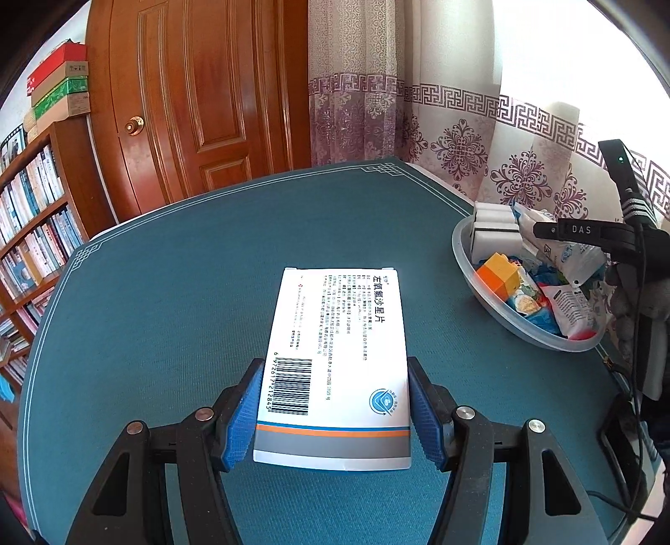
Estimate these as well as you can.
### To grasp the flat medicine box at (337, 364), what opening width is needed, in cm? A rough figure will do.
6 centimeters

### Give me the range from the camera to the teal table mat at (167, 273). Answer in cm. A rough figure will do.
28 centimeters

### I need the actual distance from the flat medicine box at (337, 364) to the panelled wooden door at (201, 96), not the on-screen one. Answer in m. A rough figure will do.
0.98 meters

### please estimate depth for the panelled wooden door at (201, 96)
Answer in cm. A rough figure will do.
60 centimeters

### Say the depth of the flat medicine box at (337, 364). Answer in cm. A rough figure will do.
11 centimeters

